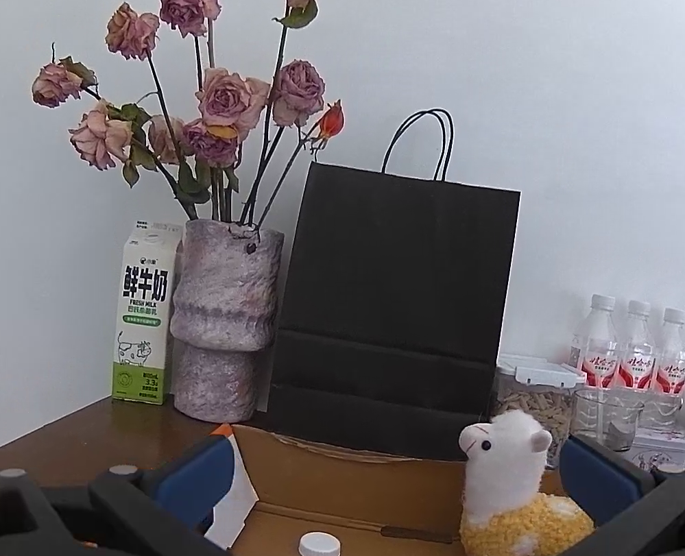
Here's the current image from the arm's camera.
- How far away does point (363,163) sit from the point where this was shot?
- About 27.3 inches
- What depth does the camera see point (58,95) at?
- About 21.2 inches
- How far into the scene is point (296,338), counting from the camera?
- About 23.0 inches
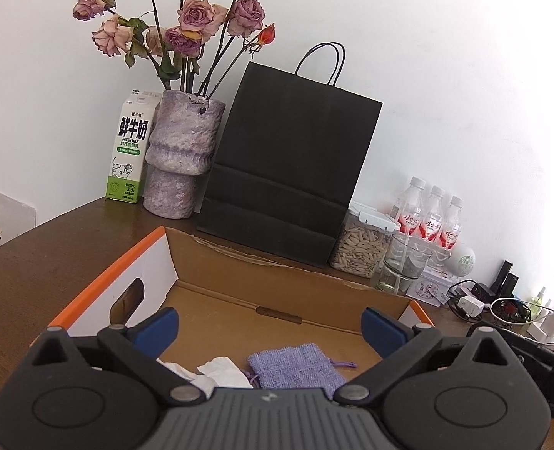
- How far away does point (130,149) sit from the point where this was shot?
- About 20.1 inches
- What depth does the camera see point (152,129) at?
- About 20.2 inches
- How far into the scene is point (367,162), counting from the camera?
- About 23.5 inches
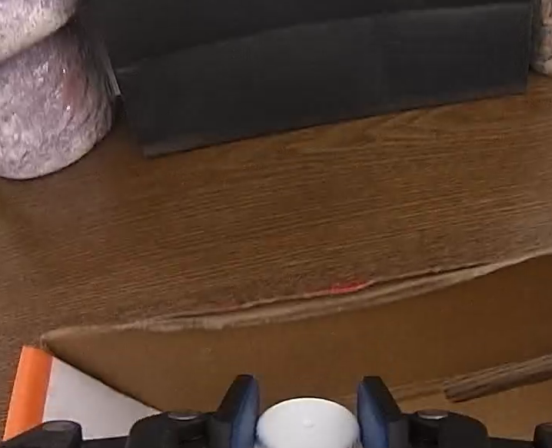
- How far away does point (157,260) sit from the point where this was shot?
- About 11.8 inches
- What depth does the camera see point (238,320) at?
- About 6.7 inches
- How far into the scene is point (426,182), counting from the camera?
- About 12.0 inches
